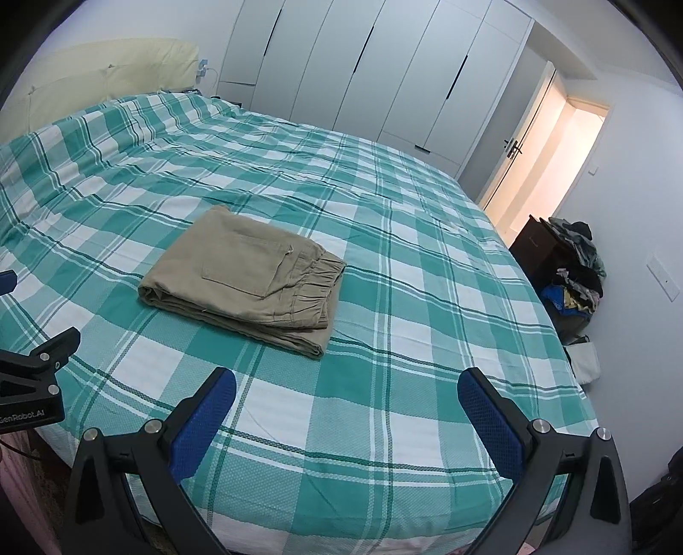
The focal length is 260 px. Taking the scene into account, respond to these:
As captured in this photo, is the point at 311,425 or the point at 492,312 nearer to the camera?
the point at 311,425

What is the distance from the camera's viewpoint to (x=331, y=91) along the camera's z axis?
1692 mm

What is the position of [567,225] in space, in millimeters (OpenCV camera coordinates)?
(1770, -542, 1487)

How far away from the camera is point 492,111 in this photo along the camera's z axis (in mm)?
1610

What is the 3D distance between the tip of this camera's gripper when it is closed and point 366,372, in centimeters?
23.5

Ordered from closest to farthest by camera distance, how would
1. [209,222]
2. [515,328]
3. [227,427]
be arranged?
1. [227,427]
2. [209,222]
3. [515,328]

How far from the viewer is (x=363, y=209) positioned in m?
0.685

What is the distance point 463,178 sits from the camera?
214.2 centimetres

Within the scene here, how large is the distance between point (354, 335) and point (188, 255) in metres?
0.292

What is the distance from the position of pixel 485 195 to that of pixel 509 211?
2.577 feet

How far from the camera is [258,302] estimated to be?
13.73 inches

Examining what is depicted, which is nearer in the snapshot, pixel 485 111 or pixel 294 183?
pixel 294 183

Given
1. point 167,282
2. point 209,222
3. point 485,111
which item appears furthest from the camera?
point 485,111

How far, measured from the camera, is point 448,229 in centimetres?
78.8

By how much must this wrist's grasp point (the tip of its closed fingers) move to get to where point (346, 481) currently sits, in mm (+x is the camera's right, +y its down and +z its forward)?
(0, 156, 91)

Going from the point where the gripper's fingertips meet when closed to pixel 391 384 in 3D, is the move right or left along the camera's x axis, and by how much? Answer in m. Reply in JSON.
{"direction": "right", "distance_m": 0.063}

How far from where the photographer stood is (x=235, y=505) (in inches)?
6.64

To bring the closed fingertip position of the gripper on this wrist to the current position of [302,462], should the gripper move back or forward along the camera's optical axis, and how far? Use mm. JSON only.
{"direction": "forward", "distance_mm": 97}

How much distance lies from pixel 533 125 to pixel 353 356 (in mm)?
2837

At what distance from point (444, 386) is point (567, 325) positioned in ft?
5.161

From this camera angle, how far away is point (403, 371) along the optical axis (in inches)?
14.58

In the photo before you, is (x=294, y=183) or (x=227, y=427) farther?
(x=294, y=183)

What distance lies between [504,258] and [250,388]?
0.835 metres

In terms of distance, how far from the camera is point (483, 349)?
0.460m

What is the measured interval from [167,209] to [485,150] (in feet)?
8.212

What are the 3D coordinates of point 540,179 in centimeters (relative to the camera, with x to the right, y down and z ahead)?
(230.9, -135.2, 226.7)

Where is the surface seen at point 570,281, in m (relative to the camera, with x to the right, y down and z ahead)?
(1.492, -0.080, 1.269)
